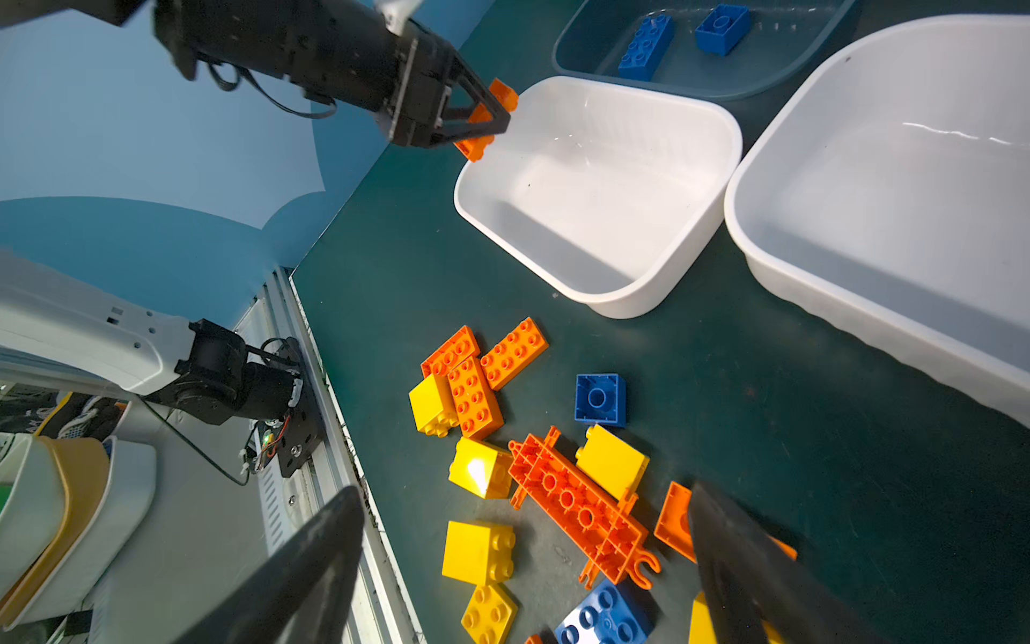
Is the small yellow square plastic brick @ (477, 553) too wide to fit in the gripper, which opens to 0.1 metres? no
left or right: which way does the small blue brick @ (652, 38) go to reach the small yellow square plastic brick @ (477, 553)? left
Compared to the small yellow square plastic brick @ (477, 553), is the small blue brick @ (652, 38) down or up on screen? up
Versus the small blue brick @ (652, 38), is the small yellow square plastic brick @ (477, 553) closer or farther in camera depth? closer
